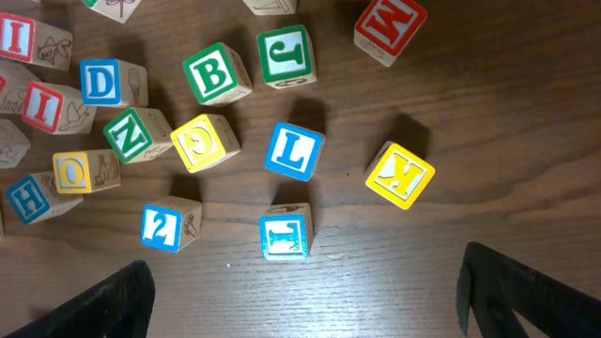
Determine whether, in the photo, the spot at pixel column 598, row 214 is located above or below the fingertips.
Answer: Above.
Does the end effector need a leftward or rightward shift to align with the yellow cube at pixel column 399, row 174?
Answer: Right.
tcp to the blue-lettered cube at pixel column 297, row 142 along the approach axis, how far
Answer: 11 cm.
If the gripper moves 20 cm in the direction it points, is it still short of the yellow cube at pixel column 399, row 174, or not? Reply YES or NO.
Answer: NO.
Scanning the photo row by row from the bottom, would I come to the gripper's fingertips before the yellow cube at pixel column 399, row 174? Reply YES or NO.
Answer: YES.
